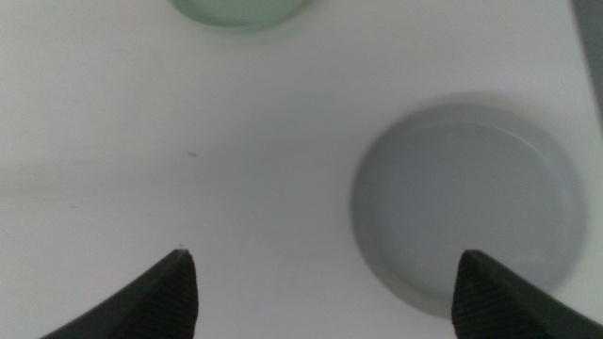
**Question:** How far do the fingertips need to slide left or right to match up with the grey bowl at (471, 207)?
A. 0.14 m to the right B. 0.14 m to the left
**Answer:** A

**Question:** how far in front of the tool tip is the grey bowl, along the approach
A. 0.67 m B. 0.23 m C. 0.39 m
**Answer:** B

